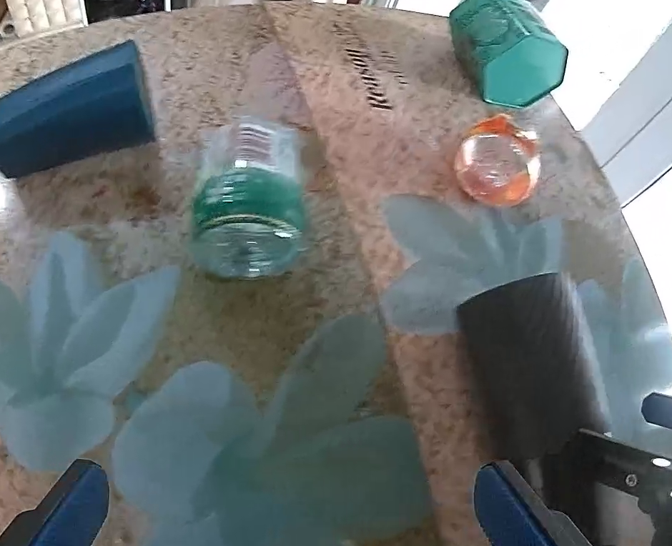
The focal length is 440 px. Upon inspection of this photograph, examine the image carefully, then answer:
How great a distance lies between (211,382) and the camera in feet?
0.753

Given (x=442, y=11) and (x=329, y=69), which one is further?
(x=442, y=11)

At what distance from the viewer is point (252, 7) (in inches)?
15.67

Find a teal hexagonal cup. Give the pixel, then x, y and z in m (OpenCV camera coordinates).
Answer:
(508, 46), at (0.158, -0.209, 0.340)

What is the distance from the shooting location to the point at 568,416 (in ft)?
0.655

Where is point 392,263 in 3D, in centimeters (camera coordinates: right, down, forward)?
(3.8, -0.7, 29.2)

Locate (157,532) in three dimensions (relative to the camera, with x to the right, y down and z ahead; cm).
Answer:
(-9.2, 13.3, 18.6)

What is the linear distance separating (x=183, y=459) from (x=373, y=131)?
0.908ft

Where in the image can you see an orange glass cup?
(496, 163)

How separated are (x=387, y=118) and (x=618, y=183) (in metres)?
0.611

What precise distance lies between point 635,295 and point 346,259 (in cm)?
29.4

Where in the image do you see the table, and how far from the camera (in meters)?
[236, 78], 0.340 meters

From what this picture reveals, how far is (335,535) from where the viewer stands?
208mm

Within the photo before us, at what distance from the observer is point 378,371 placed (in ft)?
0.840

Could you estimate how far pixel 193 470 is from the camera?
0.206 meters

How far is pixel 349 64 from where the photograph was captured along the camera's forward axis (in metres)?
0.380

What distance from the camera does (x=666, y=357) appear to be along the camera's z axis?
336 mm

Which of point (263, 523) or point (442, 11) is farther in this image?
point (442, 11)

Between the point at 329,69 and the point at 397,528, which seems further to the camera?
the point at 329,69

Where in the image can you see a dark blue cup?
(71, 111)
